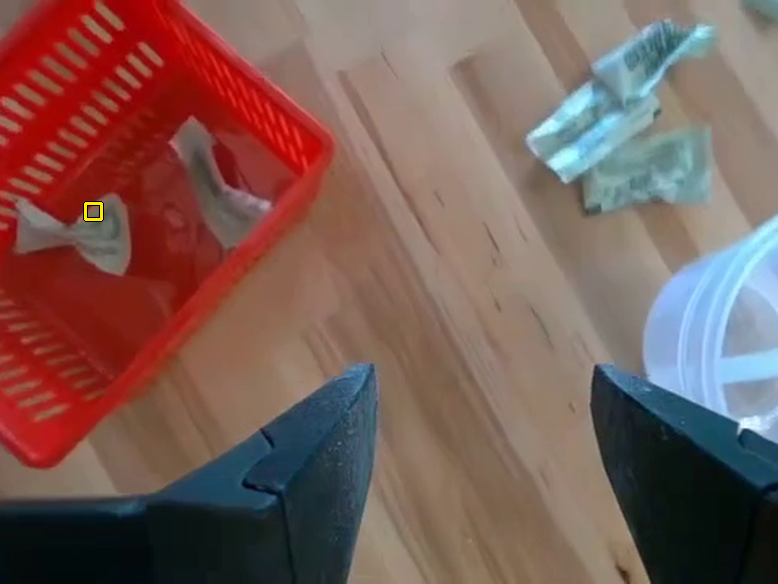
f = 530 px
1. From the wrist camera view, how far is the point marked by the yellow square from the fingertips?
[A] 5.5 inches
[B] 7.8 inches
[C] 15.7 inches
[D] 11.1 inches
[B] 7.8 inches
